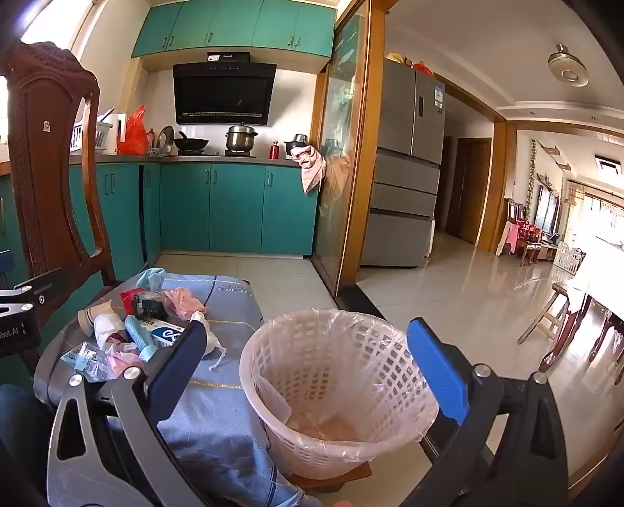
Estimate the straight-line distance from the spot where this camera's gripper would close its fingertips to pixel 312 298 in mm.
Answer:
1341

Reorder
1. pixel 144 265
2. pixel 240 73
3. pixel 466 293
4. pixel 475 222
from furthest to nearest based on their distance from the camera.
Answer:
pixel 475 222, pixel 466 293, pixel 240 73, pixel 144 265

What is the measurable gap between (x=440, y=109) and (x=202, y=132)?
7.223ft

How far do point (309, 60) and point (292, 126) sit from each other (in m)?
0.695

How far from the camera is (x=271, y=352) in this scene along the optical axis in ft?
1.186

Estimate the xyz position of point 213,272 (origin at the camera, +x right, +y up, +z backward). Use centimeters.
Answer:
(-67.2, -13.4, -159.7)

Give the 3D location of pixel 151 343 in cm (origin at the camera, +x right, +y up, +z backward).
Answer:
(-24.8, -14.2, -30.0)

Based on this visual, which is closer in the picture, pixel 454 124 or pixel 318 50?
pixel 318 50

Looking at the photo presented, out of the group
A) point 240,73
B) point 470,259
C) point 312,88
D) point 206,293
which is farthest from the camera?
point 470,259

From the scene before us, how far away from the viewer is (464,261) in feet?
8.647

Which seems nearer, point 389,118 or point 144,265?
point 144,265

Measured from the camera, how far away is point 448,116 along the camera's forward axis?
354.2 cm

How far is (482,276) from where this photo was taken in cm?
218.3

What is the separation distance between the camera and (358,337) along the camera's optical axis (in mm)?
420

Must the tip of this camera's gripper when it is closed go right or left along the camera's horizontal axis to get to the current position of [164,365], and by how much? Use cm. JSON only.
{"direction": "left", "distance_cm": 5.4}

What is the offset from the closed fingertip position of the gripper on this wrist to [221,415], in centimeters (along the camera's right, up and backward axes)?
(-11.2, -16.8, -10.8)

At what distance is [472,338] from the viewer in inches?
45.69

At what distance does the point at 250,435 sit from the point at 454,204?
5.157m

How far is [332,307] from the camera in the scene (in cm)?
137.3

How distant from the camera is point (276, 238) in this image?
1911 millimetres

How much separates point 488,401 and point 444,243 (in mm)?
3940

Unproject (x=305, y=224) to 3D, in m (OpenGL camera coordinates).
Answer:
(-0.032, 0.232, -1.927)

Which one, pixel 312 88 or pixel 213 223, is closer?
pixel 213 223

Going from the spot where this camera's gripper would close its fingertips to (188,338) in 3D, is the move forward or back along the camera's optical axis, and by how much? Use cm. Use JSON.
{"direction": "back", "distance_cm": 4.0}

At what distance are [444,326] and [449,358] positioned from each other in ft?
4.953

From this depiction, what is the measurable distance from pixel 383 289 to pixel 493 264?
91.25 inches

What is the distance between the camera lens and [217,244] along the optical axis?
1.821 metres
